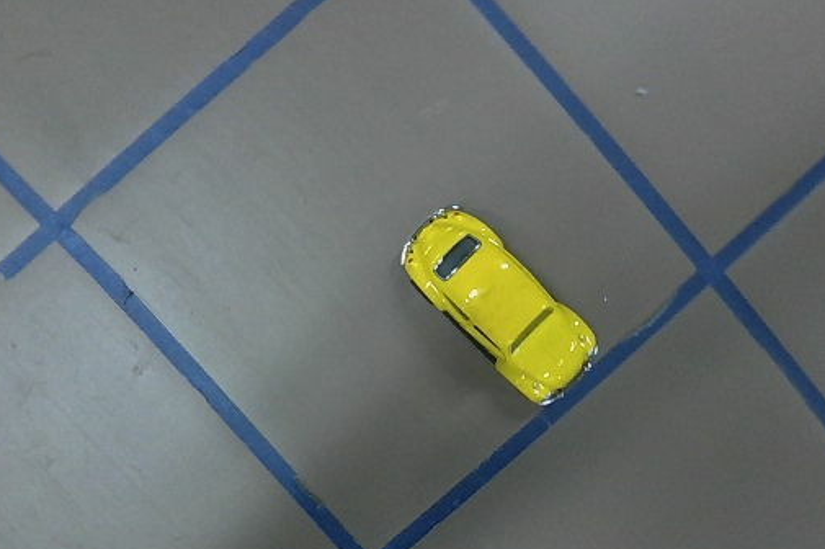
Is the width of the car above 0.77 inches? Yes or no? Answer: Yes
From the image, estimate how long the car really is. Answer in inches. Answer: 4.3
